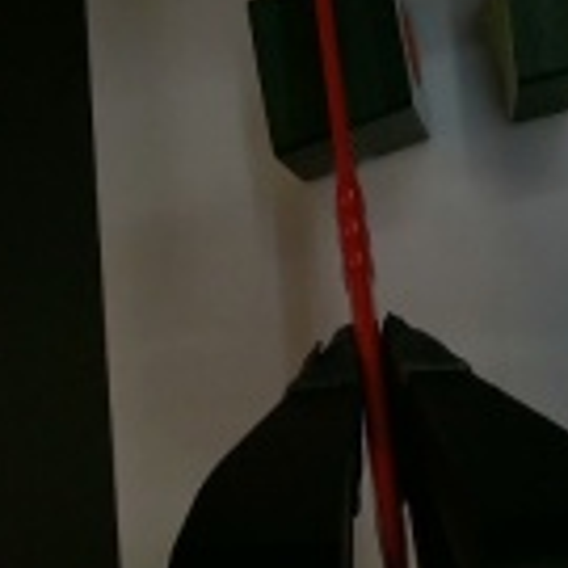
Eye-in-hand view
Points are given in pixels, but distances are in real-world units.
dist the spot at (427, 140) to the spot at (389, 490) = 0.118m
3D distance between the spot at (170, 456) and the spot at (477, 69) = 0.139m
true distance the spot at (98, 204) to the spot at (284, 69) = 0.085m
